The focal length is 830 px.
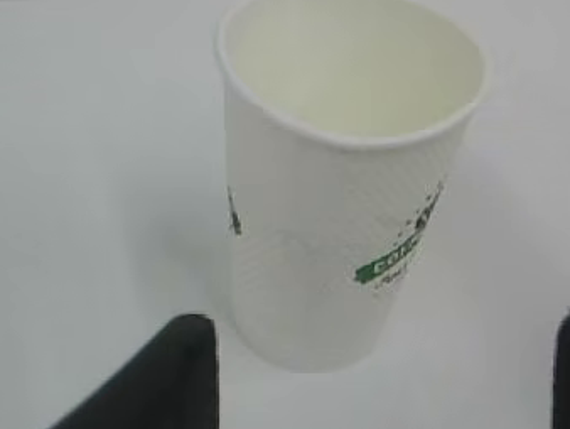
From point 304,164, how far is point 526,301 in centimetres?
15.1

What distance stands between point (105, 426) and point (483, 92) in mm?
163

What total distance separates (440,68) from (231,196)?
78mm

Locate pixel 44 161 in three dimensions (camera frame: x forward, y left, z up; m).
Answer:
(0.363, 0.100, 0.023)

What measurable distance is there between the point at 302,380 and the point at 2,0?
0.943 ft

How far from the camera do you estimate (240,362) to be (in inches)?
11.57

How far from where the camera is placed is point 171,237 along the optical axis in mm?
335

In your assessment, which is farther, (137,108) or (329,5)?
(137,108)

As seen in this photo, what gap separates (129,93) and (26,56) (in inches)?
2.25

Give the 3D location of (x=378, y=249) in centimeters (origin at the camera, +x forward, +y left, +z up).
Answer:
(24.5, -2.8, -1.0)

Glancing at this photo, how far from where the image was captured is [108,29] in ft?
1.468

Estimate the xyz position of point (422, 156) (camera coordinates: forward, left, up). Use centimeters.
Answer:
(21.7, -3.6, 1.5)

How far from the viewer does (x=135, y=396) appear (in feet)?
0.319

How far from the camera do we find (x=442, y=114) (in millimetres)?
255

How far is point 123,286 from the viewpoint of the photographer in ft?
1.033

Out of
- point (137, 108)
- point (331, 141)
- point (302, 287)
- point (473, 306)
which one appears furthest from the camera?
point (137, 108)

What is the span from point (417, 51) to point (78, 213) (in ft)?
0.504

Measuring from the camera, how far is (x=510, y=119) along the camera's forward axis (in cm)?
42.1

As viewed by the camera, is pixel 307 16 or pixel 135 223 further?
pixel 135 223

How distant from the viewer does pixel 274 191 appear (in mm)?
230

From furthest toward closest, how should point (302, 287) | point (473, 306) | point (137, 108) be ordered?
point (137, 108) > point (473, 306) > point (302, 287)

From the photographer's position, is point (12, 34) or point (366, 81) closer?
point (366, 81)

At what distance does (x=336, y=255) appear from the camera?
0.794 feet
